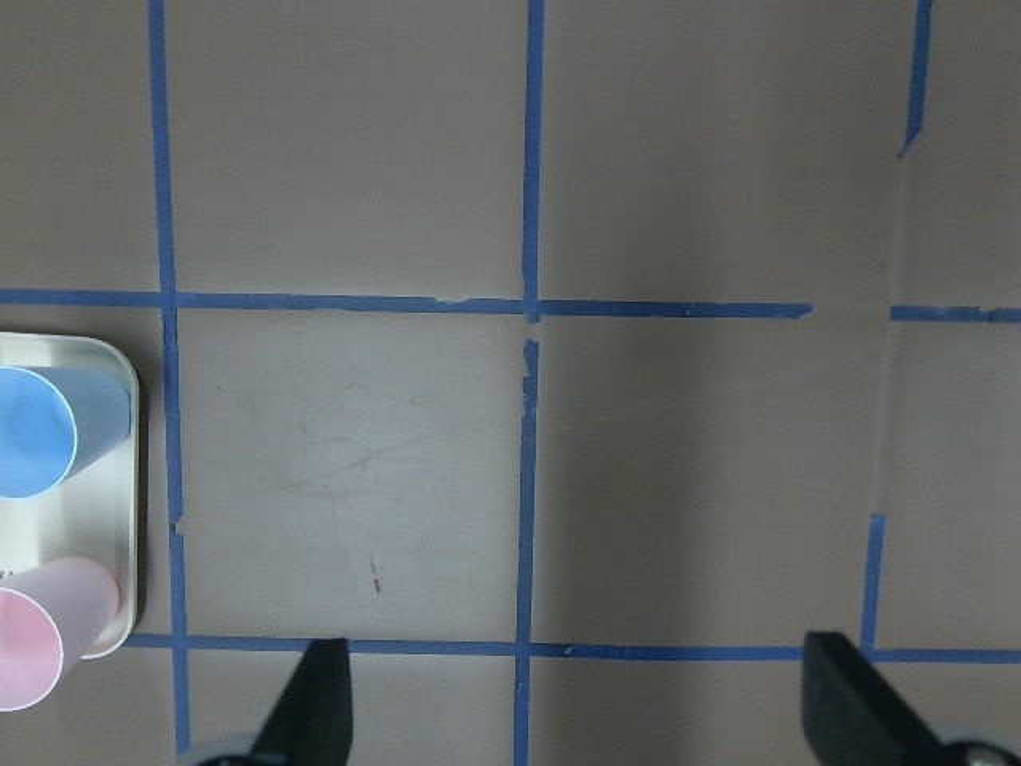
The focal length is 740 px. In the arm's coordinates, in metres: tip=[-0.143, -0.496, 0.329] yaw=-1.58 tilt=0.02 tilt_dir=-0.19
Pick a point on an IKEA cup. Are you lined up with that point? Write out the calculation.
IKEA cup: pixel (48, 426)
Spot straight below the gripper: (535, 425)
Error right in the image ≈ -0.315 m
Error up in the image ≈ 0.008 m
Image right, in the arm's axes = (cos(yaw), sin(yaw)) = (cos(-1.58), sin(-1.58)) = (-0.009, -1.000)
Image up, in the arm's axes = (-sin(yaw), cos(yaw)) = (1.000, -0.009)
Move = error right · image right + error up · image up = -0.315 · (-0.009, -1.000) + 0.008 · (1.000, -0.009) = (0.011, 0.315) m
Goal = tip + move = (-0.143, -0.496) + (0.011, 0.315) = (-0.132, -0.181) m
Length of the move = √(0.011² + 0.315²) = 0.315 m
Lined up (within 0.02 m)? 0.315 ≥ 0.02, so no
